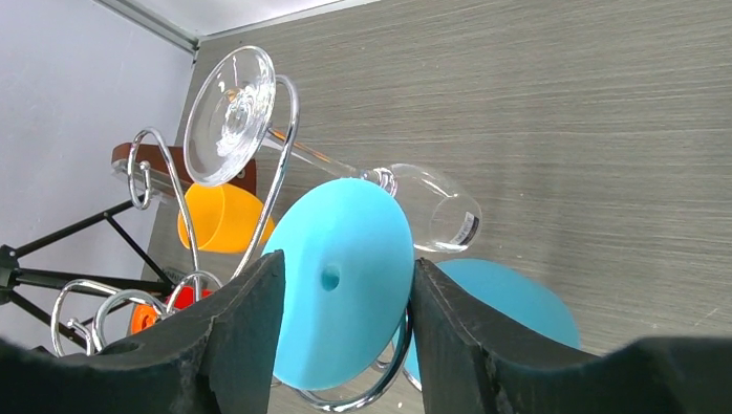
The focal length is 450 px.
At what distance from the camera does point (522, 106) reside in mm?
496

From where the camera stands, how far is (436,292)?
4.26 inches

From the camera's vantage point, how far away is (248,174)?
70.2cm

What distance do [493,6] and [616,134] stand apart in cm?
21.9

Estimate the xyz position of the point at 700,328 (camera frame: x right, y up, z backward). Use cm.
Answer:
(26.8, -9.8, -36.7)

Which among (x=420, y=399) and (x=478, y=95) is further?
(x=478, y=95)

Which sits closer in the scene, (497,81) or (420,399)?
(420,399)

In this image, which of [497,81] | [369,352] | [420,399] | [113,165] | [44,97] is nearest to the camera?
[369,352]

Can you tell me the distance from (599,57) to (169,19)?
777 millimetres

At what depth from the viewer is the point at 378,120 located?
604mm

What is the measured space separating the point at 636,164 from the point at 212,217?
0.448 m

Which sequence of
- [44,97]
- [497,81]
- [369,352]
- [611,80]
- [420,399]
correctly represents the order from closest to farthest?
[369,352] → [611,80] → [420,399] → [497,81] → [44,97]

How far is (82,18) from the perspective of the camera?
0.782 meters

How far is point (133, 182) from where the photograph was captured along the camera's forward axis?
1.887 feet

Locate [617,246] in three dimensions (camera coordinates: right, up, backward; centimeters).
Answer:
(22.7, -3.6, -41.4)

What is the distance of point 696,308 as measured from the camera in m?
0.372

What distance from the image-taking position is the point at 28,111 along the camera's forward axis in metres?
0.728

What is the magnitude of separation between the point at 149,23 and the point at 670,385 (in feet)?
3.318

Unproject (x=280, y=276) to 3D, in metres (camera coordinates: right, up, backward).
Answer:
(-0.027, -0.022, -0.140)

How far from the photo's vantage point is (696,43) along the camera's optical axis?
1.366ft

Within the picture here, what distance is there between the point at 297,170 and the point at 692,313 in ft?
1.615

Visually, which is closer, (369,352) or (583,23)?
(369,352)

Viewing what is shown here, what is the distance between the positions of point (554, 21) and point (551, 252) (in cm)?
25.3
